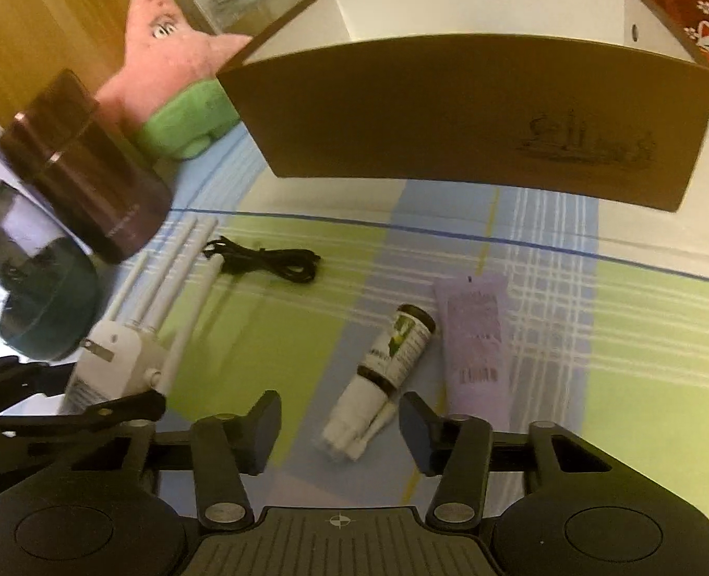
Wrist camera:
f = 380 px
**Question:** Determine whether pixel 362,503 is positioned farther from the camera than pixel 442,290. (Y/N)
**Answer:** N

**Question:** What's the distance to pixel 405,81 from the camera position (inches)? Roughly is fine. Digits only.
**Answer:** 8

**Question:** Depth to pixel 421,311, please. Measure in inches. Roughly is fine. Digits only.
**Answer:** 8

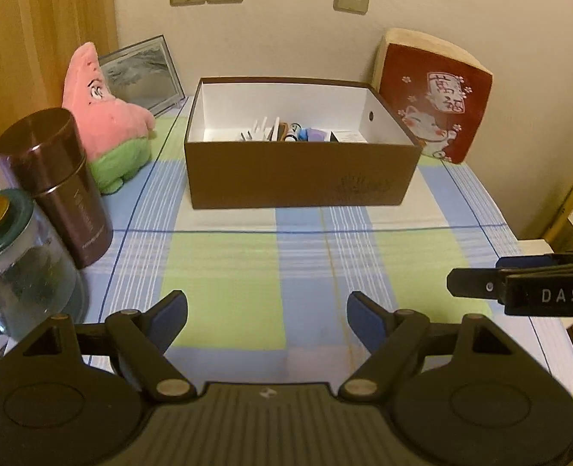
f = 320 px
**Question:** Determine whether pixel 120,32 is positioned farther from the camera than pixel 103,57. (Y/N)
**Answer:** Y

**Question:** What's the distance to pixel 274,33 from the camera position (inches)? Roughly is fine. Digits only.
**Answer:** 26

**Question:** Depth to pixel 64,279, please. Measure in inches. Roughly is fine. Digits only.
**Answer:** 11

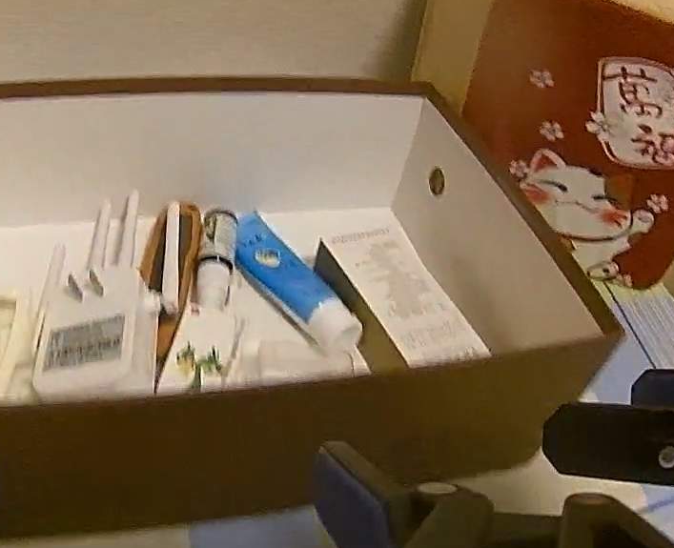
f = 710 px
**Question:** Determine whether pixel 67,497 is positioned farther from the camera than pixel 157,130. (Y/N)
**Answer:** N

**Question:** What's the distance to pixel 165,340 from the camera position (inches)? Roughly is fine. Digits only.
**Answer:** 16

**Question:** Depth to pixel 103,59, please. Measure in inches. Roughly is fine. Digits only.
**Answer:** 23

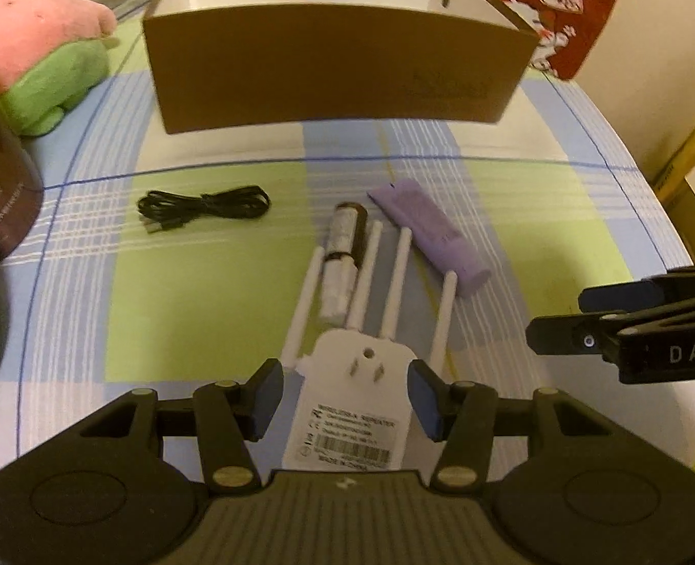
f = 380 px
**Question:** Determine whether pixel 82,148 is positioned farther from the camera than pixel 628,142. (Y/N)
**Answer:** N

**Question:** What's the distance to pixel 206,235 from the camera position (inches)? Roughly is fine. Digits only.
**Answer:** 10

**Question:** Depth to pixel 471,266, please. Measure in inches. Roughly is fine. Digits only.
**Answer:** 9

